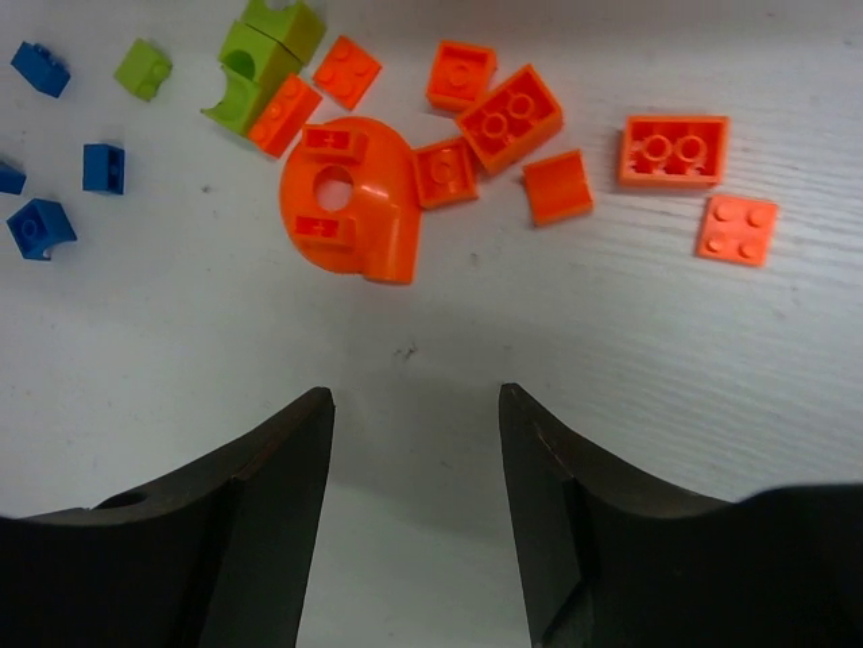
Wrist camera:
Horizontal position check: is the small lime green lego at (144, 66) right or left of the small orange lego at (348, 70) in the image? Left.
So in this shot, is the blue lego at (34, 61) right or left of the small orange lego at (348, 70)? Left.
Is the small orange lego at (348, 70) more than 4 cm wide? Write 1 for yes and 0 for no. 0
